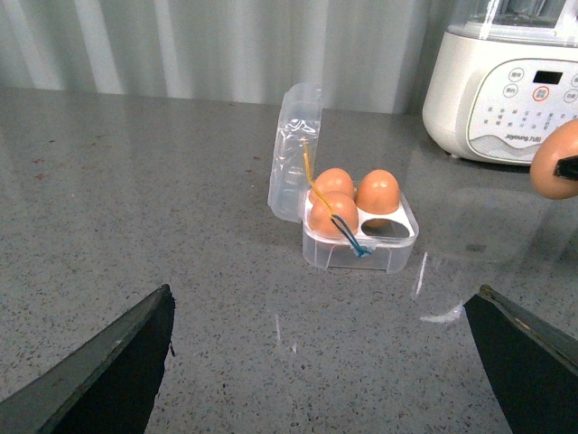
Operator: State whether the egg at (561, 145) appears left or right of the gripper.
Robot: Right.
Operator: What's the remaining forward stroke to the egg at (561, 145), in inches?
Robot: Approx. 7.0 in.
